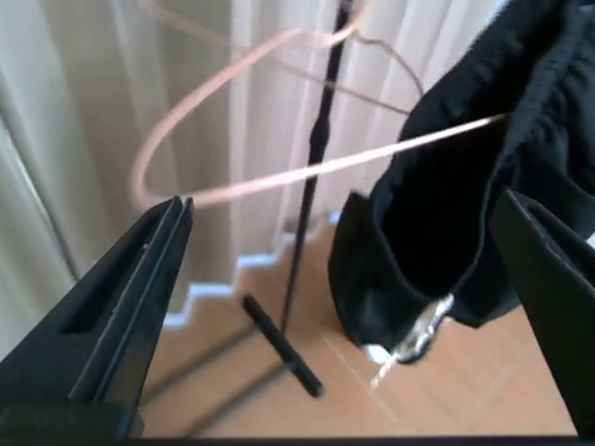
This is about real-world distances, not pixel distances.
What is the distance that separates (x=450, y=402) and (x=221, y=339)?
2.514 ft

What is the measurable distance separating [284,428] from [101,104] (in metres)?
0.97

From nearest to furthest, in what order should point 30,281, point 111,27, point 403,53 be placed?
1. point 111,27
2. point 30,281
3. point 403,53

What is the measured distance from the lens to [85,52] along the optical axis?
0.69 meters

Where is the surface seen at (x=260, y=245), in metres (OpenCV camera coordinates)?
(-0.115, 0.070, 1.300)

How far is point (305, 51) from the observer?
3.019ft

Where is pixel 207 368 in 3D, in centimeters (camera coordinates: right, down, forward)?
(-27.7, 44.9, 127.4)

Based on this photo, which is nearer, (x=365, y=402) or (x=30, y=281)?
(x=30, y=281)

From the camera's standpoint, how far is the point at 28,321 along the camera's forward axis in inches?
36.63

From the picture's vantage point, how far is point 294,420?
1197 millimetres

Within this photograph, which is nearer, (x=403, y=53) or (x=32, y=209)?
(x=32, y=209)

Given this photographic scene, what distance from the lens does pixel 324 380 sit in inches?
50.86

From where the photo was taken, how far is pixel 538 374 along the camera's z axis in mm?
1383

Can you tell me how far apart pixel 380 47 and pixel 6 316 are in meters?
1.06

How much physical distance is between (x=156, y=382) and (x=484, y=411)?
1.03 metres

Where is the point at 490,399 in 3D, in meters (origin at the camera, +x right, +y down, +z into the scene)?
(0.632, 0.579, 1.308)

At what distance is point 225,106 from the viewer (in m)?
0.91

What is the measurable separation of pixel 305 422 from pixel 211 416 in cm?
27.0

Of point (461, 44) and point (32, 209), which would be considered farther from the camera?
point (461, 44)

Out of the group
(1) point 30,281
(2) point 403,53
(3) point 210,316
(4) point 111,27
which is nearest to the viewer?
(4) point 111,27

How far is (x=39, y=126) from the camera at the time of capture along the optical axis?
704mm

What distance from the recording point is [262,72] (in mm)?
903
